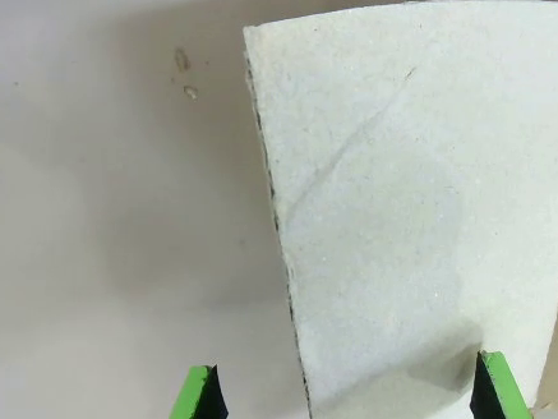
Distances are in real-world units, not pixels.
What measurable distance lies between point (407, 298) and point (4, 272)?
0.593 ft

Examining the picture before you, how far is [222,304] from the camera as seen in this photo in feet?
0.777

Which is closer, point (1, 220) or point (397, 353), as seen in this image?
point (397, 353)

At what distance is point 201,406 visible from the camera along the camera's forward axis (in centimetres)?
11.1

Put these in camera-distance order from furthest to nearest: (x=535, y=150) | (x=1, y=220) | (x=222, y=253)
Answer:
(x=222, y=253)
(x=1, y=220)
(x=535, y=150)

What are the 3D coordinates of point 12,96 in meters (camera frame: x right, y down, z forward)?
(-0.112, -0.048, 0.168)

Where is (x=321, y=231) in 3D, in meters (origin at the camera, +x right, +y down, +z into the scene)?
(0.009, 0.005, 0.100)

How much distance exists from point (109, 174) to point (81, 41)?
0.192 ft

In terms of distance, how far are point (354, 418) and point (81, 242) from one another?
0.143 m

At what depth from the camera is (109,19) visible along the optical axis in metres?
0.171

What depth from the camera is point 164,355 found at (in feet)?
0.775

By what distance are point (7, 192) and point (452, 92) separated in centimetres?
18.0

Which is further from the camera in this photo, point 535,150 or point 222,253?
point 222,253

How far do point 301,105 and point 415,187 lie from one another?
1.40 inches

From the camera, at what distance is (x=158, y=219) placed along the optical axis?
0.209 metres

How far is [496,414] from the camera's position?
0.341 ft

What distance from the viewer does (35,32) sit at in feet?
0.532

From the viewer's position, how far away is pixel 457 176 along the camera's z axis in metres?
0.109

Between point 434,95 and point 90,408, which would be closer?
point 434,95

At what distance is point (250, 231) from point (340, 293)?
0.123m

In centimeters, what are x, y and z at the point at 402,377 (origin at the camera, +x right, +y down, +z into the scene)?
(3.6, 4.9, 12.6)

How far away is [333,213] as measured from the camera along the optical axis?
3.93 inches

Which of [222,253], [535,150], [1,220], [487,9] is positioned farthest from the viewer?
[222,253]
